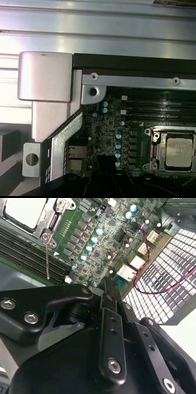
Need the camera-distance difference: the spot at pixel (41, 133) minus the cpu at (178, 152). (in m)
-0.141 m, approximately.

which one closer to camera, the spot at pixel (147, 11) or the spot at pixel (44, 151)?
It's the spot at pixel (44, 151).

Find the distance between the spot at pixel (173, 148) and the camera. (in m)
It's 0.241 m away.

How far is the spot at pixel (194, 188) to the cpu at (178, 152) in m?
I get 0.065 m.

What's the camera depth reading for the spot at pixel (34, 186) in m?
It's 0.252 m away.

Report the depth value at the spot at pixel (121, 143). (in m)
Looks like 0.248 m.

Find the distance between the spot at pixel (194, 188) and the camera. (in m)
Roughly 0.246 m from the viewpoint.

